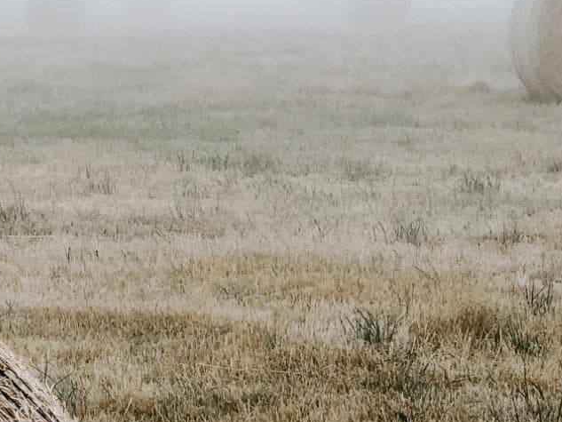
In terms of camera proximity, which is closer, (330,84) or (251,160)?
(251,160)

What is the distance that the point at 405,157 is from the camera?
13.7 meters

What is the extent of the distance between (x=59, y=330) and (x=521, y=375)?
8.00ft

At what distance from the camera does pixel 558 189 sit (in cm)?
1164

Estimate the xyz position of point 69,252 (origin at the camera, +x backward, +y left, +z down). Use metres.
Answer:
(-9.18, 1.42, 0.28)

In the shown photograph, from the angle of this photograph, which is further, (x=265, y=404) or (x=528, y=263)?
(x=528, y=263)

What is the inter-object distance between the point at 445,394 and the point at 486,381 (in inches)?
11.4

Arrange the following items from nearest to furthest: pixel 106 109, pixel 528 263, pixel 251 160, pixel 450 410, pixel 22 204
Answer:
pixel 450 410
pixel 528 263
pixel 22 204
pixel 251 160
pixel 106 109

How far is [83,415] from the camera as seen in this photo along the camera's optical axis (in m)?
6.01

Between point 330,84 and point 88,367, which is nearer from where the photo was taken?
point 88,367

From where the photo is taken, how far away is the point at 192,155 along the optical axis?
1380 centimetres

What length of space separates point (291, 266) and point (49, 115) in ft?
32.2

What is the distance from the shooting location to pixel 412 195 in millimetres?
11497

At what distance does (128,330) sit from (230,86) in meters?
14.3

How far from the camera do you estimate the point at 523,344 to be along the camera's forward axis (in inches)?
281

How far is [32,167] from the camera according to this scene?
13082 millimetres

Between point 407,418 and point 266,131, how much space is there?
33.1 feet

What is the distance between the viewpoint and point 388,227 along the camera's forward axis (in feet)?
33.1

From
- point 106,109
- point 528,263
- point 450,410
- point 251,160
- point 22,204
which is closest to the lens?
point 450,410

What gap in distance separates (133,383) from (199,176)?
602cm

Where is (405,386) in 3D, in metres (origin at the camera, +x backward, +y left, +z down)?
(-6.51, -0.58, 0.82)

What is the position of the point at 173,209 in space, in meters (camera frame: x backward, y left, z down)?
(-10.70, 0.84, -0.01)

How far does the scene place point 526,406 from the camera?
6.15 metres
